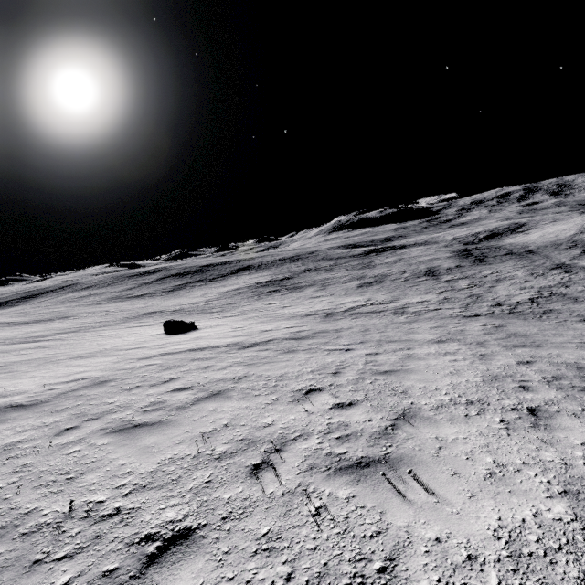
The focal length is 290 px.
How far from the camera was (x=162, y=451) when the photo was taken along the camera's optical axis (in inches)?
180

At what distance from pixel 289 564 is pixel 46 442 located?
4.97m

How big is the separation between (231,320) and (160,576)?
19346mm

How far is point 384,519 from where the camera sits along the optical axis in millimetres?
2967

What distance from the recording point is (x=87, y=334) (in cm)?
2028

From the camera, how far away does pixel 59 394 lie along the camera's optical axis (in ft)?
25.3

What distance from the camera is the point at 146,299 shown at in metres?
45.9

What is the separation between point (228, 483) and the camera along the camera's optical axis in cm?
370

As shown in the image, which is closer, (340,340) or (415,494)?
(415,494)

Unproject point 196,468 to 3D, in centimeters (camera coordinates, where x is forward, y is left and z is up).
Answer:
(406, 133, -244)

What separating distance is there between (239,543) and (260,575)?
40cm

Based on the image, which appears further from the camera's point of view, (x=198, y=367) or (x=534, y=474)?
(x=198, y=367)

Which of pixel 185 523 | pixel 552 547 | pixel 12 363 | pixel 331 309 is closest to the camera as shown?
pixel 552 547

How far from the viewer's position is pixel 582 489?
3225 mm

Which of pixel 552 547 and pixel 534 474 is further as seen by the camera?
pixel 534 474

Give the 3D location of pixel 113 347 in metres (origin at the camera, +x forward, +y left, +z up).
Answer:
(14.16, 8.65, -2.68)

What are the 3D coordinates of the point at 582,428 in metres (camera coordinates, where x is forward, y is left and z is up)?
(4.56, -4.52, -2.12)

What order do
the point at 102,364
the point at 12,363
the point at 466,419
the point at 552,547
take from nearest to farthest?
1. the point at 552,547
2. the point at 466,419
3. the point at 102,364
4. the point at 12,363

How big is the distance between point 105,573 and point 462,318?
17132 mm

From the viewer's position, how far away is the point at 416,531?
2.80m

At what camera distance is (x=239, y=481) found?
372 centimetres

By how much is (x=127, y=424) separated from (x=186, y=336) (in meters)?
10.8

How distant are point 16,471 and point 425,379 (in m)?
7.72
